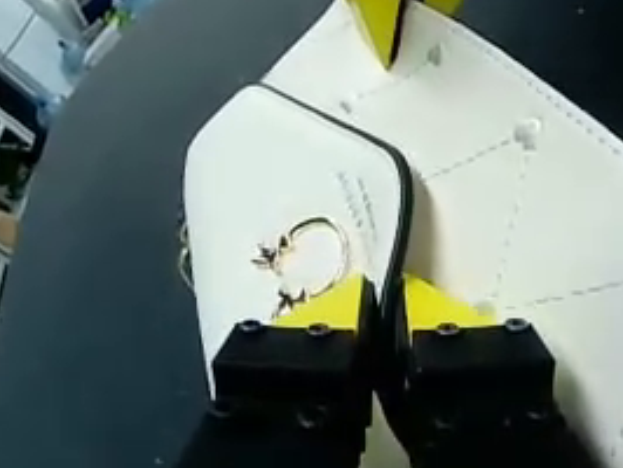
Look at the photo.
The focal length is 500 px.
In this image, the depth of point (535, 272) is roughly 96mm.
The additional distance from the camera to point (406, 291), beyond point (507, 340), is 28mm.
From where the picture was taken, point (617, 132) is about 135mm away.
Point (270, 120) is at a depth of 178mm.
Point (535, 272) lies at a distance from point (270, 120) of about 114mm.
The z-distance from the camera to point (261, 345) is 92mm.
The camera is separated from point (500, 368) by 75mm.
